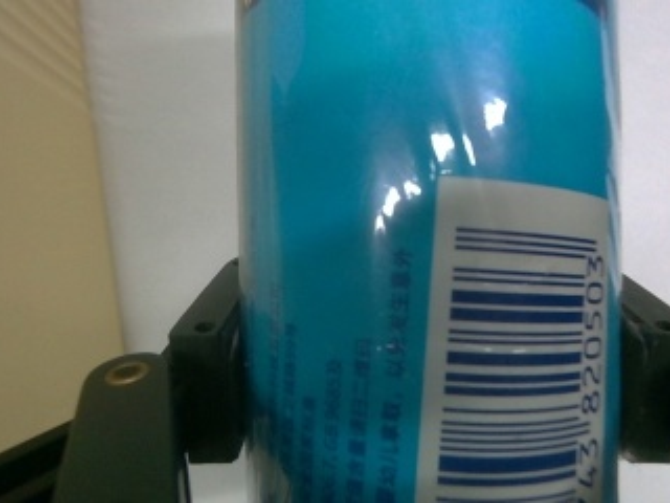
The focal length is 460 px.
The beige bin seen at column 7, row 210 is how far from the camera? 16.3 cm
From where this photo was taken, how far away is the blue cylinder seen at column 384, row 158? 5.9 cm
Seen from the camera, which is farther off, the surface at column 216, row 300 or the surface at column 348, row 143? The surface at column 216, row 300
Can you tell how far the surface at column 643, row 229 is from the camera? 25.7 cm
